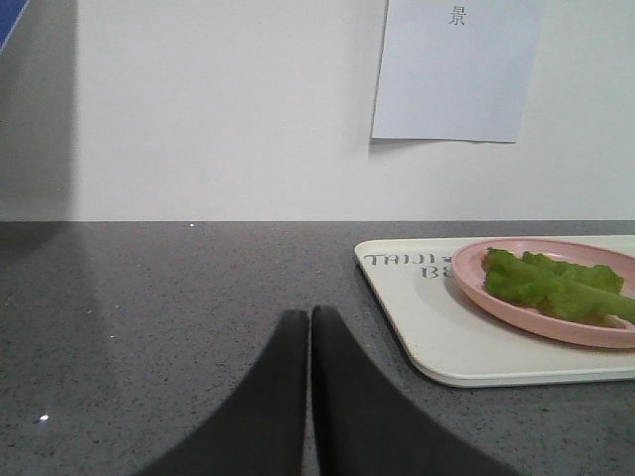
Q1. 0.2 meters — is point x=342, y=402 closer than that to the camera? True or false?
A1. true

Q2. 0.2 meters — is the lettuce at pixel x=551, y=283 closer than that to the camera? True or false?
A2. false

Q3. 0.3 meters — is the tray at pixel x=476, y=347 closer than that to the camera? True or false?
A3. false

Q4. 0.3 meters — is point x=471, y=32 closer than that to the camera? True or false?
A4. false

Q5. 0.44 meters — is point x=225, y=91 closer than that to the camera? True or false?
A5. false

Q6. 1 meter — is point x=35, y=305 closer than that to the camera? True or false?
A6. true

